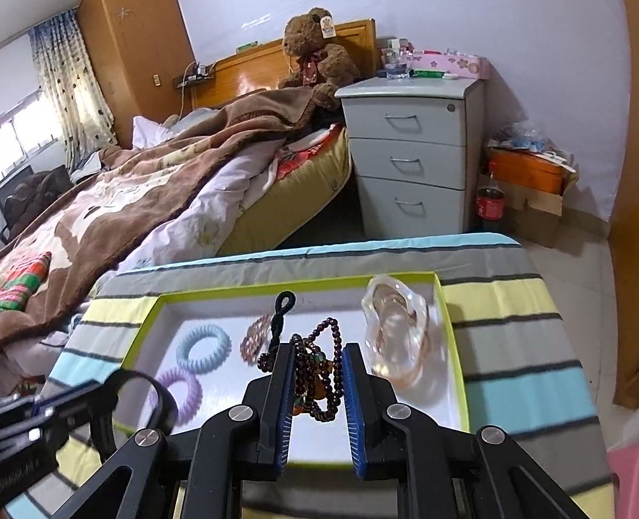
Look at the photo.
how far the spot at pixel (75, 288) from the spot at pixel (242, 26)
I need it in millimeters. around 1720 millimeters
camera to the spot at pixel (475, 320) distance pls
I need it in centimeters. around 23.7 centimeters
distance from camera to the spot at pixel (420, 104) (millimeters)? around 750 millimeters
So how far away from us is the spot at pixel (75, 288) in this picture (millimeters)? around 508 millimeters
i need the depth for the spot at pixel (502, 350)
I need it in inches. around 8.1 inches
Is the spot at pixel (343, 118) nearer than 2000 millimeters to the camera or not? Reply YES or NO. YES
